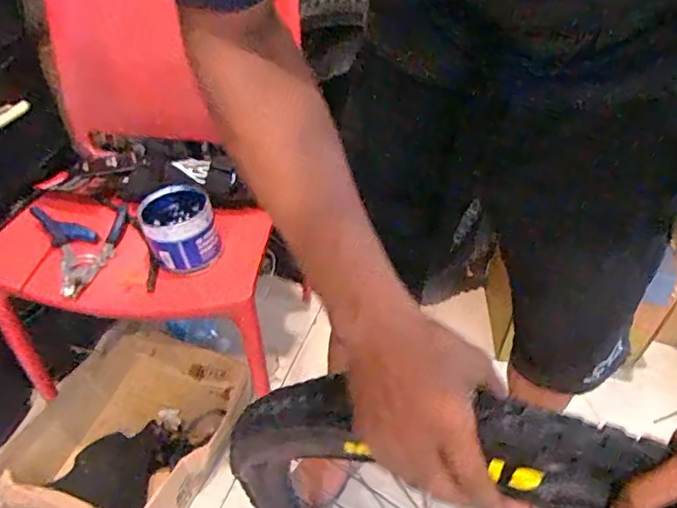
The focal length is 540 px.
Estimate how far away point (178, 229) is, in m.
0.757
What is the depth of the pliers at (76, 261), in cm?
82.5
